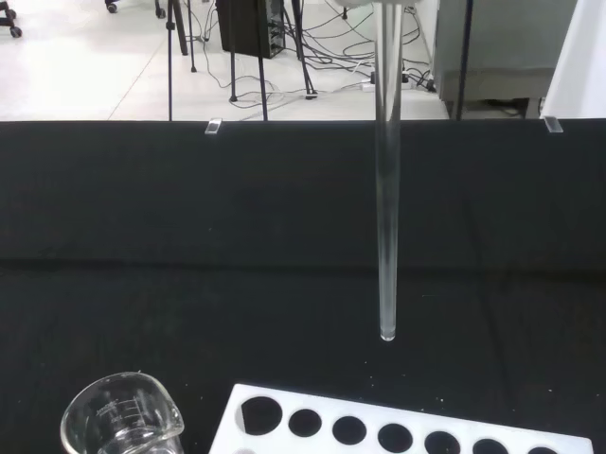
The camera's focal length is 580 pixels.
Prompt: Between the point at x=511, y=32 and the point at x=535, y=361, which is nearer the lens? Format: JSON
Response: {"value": "point at x=535, y=361"}

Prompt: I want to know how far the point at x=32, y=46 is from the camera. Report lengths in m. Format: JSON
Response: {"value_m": 3.3}

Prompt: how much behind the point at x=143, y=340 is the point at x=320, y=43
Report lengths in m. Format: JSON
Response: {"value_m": 2.7}

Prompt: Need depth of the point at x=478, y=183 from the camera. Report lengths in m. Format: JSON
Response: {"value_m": 0.7}

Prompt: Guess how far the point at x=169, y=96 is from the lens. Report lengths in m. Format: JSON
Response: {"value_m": 2.7}

